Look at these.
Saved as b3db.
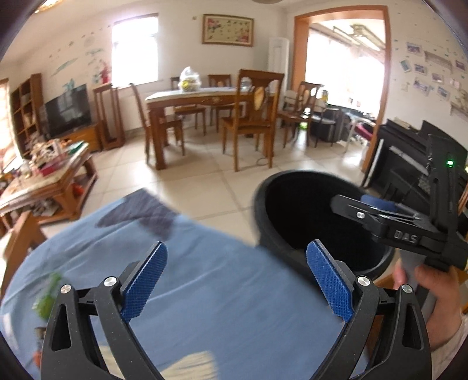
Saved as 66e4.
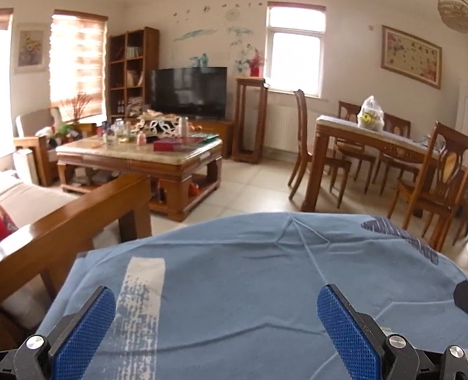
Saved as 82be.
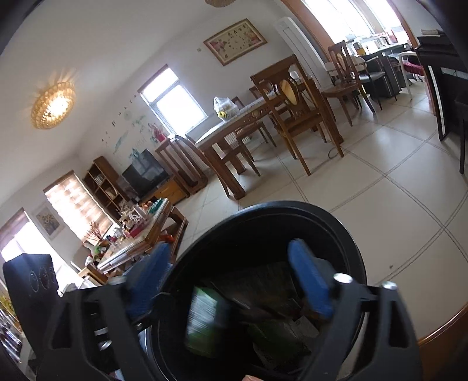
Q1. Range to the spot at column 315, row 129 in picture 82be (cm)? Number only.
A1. 216.4

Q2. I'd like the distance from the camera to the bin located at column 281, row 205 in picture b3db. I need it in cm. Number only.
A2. 37.6

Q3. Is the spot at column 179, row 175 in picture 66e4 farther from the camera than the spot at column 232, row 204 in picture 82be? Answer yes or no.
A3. No

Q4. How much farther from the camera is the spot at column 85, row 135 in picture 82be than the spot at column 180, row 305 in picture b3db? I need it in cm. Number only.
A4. 311.0

